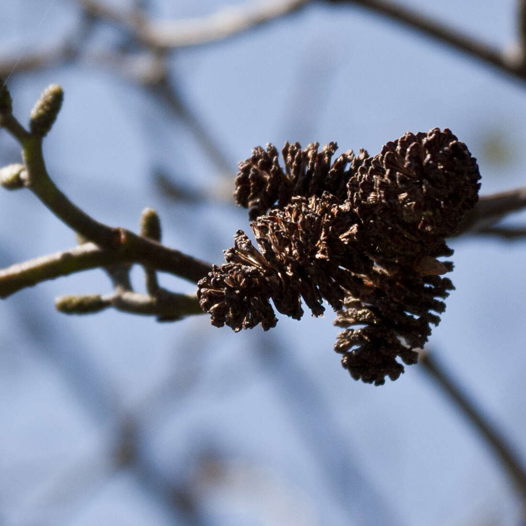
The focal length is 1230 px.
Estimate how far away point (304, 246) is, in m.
0.10
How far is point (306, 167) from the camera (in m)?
0.11
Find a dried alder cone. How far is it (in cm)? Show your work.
Pixel: (348, 245)
Edge pixels: (203, 307), (479, 187)
Size in the image = sqrt((479 - 203)**2 + (307 - 187)**2) = 301 px
Physical size ~ 2.5 cm
Depth = focal length * physical size / size in the image = 1230 * 2.5 / 301 = 10.2 cm
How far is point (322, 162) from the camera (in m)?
0.11
